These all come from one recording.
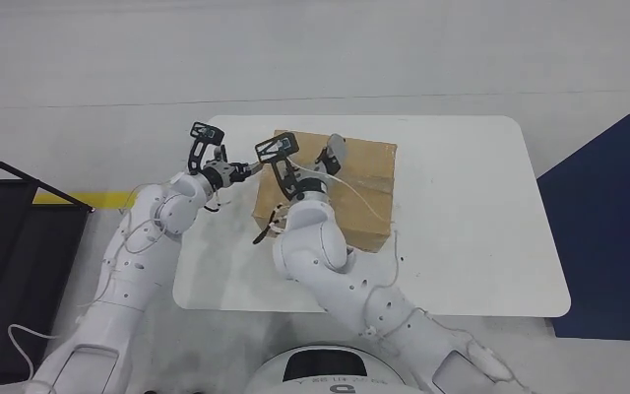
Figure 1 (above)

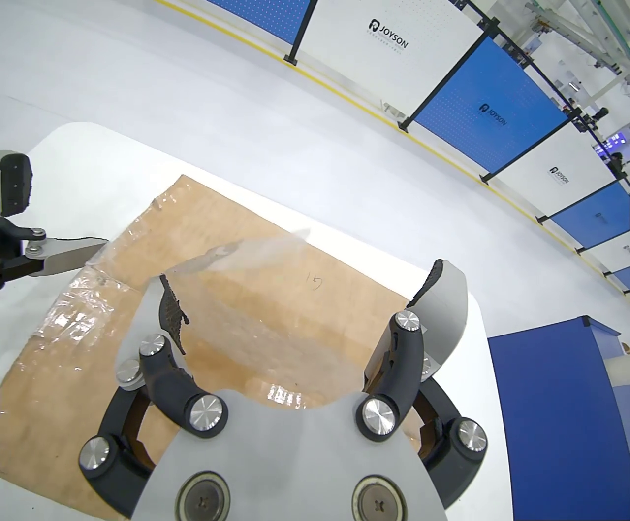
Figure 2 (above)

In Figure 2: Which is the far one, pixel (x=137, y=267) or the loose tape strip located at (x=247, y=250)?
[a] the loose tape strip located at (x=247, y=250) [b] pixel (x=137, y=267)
a

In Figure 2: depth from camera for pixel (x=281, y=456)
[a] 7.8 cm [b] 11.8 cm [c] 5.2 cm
c

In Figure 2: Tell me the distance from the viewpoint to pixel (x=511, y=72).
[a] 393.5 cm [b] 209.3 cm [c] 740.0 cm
b

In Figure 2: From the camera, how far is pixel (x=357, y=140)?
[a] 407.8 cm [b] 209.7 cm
b

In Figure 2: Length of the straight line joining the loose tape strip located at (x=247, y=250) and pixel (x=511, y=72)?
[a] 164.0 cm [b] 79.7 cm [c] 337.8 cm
c

